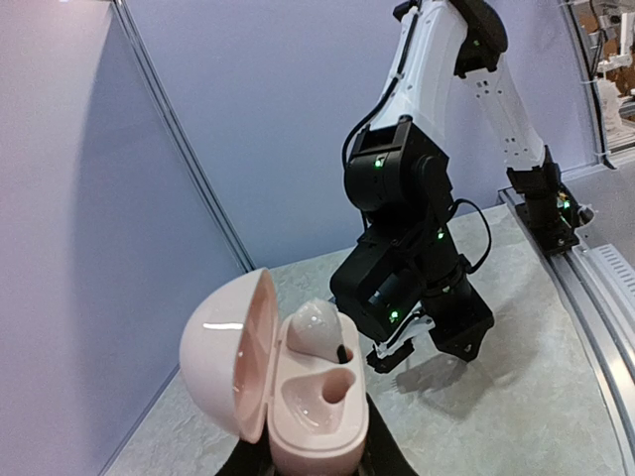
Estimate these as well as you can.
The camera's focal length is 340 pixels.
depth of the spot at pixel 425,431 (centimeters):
31.2
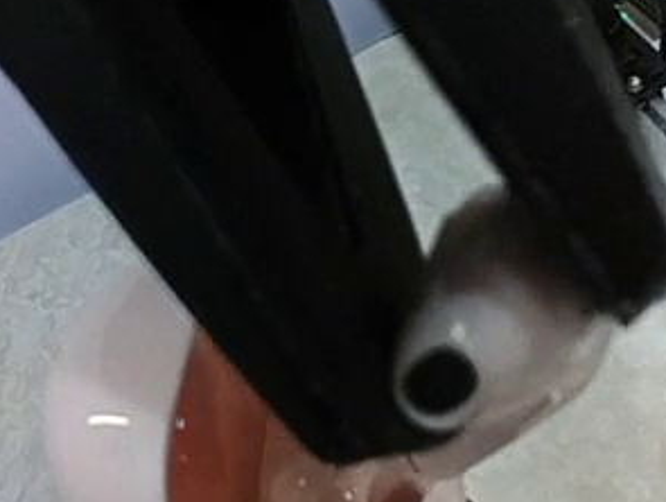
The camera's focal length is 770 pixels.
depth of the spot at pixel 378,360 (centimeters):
5.1
